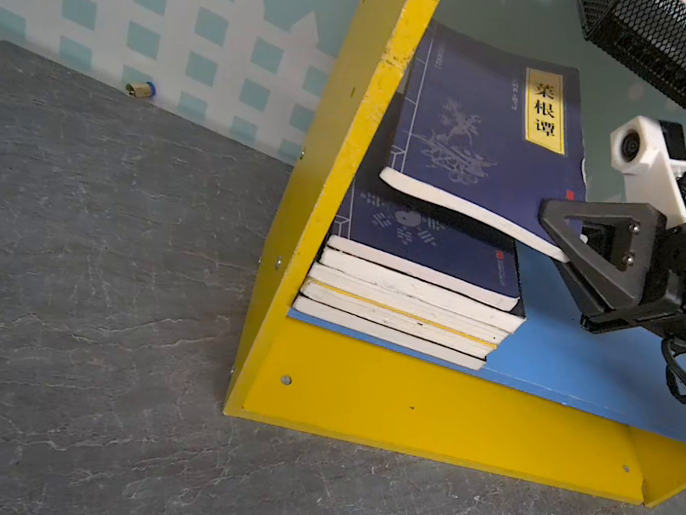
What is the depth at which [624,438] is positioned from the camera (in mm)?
584

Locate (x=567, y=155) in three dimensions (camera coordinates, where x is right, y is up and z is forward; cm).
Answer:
(15.8, 6.8, 34.3)

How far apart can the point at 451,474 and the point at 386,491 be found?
2.97 inches

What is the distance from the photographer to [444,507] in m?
0.45

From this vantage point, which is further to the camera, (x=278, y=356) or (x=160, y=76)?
(x=160, y=76)

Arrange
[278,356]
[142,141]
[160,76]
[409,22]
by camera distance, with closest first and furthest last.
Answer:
[409,22] → [278,356] → [142,141] → [160,76]

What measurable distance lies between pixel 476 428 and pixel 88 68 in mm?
579

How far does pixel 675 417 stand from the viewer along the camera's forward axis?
439 millimetres

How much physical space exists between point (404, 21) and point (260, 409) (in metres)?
0.32

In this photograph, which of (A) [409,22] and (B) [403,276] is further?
(B) [403,276]

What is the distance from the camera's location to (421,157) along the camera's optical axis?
0.997ft

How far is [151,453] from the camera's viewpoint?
40.7 centimetres

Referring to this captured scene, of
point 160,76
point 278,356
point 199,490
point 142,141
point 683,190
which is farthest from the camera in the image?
point 160,76

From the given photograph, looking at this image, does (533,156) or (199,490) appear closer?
(533,156)

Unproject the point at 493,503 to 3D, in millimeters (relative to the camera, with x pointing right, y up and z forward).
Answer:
(149, -229, 470)

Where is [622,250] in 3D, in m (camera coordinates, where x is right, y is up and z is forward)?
(0.178, 0.005, 0.298)

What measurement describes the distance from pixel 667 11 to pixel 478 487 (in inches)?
17.21

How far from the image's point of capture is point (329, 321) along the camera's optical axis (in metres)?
0.36

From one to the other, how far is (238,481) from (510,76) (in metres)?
0.36

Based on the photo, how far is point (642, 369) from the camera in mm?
468

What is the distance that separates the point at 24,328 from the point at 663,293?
44.9 centimetres

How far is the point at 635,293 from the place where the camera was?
0.28 m

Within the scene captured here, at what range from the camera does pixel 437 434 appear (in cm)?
48.9
